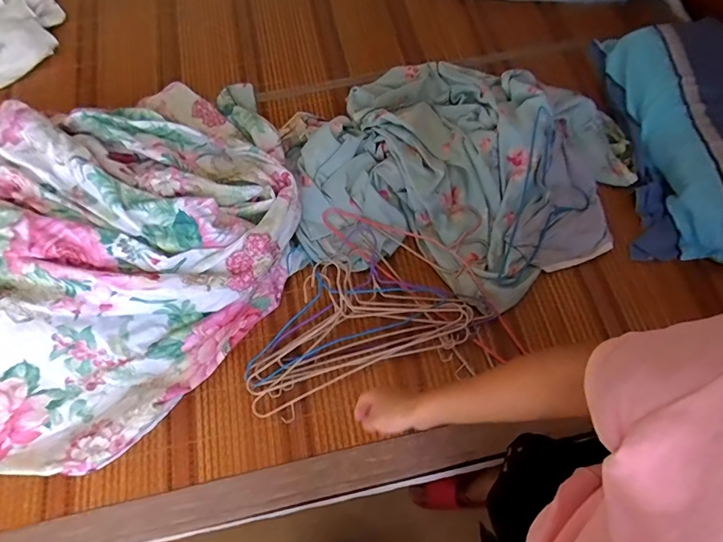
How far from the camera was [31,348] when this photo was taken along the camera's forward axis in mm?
738

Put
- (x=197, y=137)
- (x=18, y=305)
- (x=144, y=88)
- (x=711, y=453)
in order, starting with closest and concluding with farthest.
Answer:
(x=711, y=453), (x=18, y=305), (x=197, y=137), (x=144, y=88)

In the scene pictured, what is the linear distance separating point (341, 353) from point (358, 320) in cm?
6.9

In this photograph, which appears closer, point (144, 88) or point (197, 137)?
point (197, 137)

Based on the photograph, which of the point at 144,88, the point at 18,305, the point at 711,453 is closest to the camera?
the point at 711,453

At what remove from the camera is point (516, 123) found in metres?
0.855

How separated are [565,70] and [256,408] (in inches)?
40.12

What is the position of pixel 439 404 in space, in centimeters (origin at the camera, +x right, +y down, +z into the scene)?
(8.9, 15.0, 48.2)

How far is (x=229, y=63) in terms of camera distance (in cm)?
111.2

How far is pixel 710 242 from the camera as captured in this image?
0.791 metres

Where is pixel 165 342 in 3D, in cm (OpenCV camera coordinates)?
(-34.8, 12.9, 79.7)

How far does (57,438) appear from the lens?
2.413ft

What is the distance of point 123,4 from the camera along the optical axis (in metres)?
1.178

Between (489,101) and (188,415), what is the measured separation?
85.7cm

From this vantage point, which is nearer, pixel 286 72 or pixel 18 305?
pixel 18 305

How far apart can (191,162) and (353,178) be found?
328mm

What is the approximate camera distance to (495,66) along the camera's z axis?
1.005 meters

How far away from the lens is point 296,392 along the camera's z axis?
2.564ft

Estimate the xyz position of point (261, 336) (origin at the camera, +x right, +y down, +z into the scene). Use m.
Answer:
(-0.187, 0.125, 0.834)

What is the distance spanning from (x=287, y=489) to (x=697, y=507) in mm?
655

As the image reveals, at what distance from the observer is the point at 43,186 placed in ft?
2.631

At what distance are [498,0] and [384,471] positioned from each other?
112.9cm
